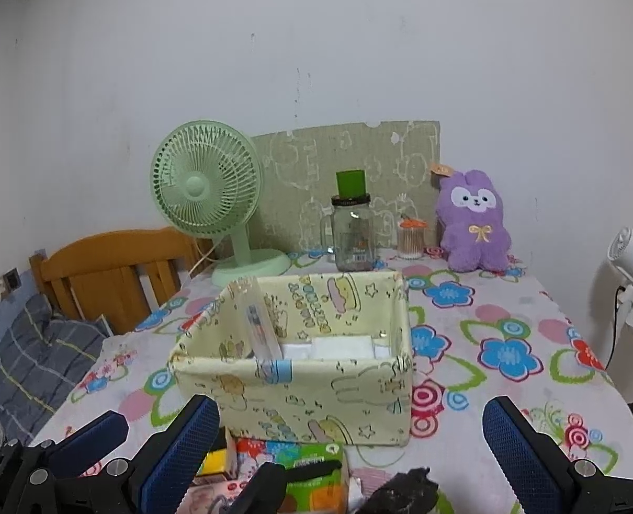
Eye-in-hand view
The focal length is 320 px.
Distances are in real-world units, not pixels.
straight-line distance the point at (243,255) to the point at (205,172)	21.1 centimeters
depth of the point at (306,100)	64.2 centimeters
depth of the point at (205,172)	50.0 centimeters
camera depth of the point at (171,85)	67.5 centimeters
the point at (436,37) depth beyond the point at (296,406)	30.7 centimeters
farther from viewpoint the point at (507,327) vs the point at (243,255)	the point at (243,255)
